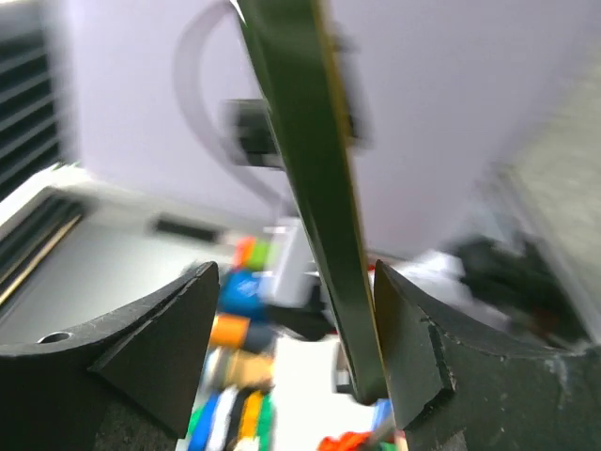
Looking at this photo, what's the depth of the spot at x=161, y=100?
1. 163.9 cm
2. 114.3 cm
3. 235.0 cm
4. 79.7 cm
4.
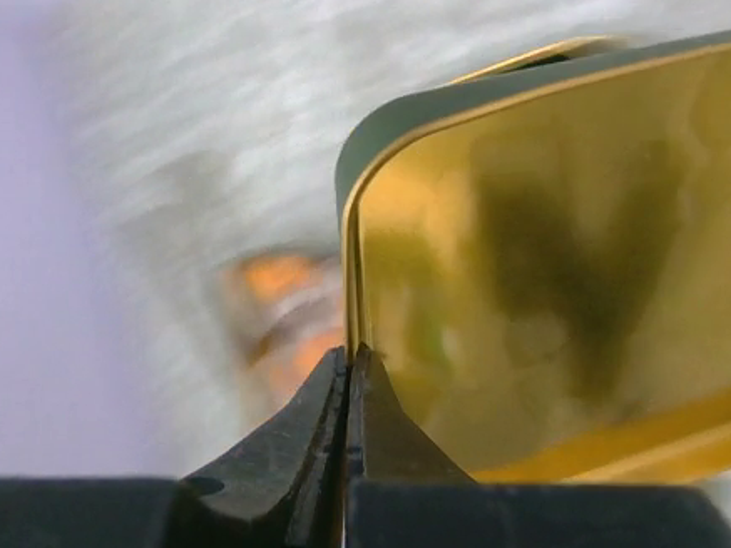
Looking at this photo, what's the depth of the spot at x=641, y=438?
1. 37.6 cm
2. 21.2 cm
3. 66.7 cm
2.
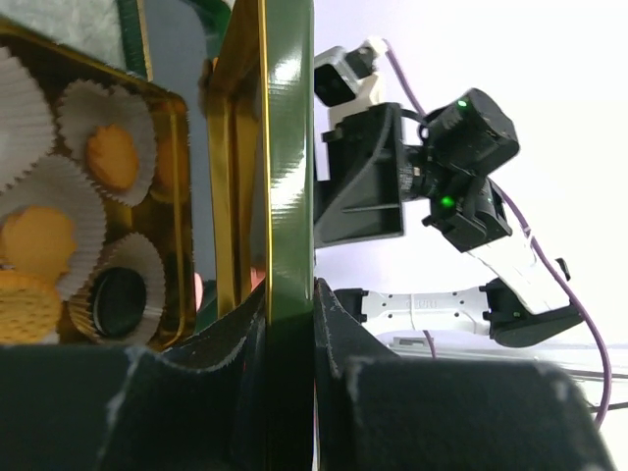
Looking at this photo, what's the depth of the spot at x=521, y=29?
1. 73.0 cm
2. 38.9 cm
1.
